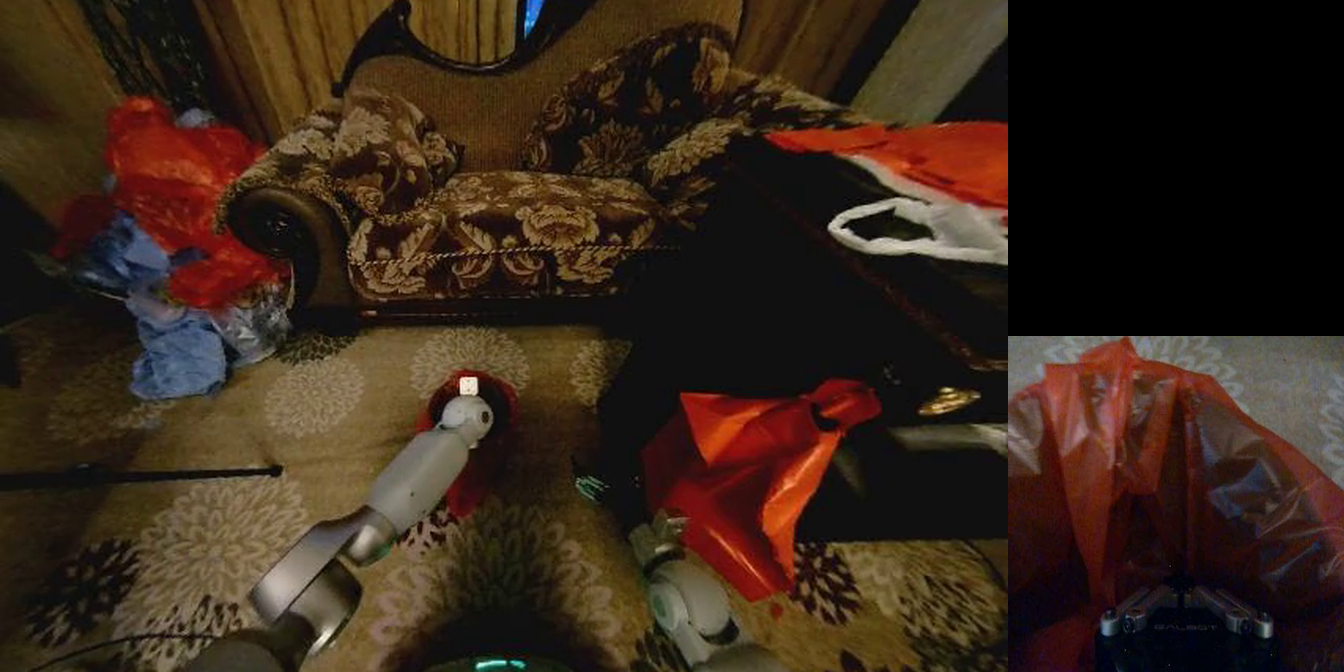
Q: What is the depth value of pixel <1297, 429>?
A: Approximately 49.5 cm
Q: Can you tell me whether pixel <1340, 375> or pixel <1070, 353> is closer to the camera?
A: Pixel <1070, 353>
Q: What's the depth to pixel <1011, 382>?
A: Approximately 43.6 cm
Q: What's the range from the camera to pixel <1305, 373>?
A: Approximately 55.2 cm
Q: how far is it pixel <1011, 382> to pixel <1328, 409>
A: Approximately 67.3 cm
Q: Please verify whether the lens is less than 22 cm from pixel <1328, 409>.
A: Nope
